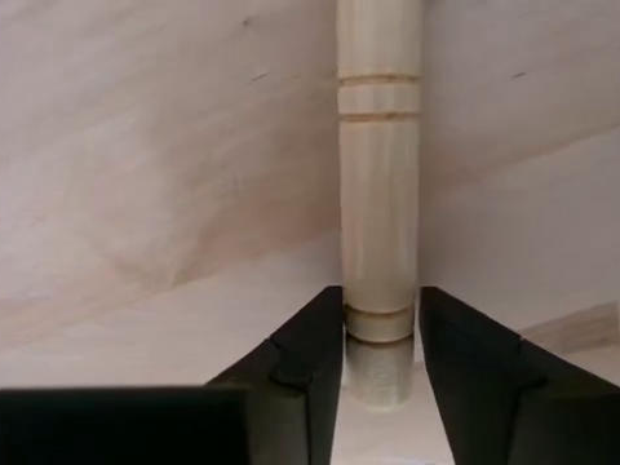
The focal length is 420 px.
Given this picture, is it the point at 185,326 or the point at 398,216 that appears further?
the point at 185,326

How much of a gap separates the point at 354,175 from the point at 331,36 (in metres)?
0.03

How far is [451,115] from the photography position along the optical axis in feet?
0.32

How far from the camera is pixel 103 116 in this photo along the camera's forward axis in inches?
4.33

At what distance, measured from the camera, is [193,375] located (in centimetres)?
13.2

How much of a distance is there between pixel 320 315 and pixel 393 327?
0.063 feet

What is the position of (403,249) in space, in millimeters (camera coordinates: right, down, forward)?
(21, 4, 92)

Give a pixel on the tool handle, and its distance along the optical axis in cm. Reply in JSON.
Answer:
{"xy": [380, 194], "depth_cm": 8.8}

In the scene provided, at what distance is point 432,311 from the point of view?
90 millimetres

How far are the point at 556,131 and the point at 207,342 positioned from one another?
11.2cm

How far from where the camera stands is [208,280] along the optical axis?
121 mm

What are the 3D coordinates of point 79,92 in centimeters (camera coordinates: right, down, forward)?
(-5.7, -3.5, 10.9)

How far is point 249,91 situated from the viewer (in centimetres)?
10.3

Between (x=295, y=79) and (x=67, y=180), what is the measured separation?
0.07 metres

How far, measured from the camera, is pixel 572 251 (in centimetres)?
10.5

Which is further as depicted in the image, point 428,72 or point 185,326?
point 185,326

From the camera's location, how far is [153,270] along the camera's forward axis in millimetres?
122
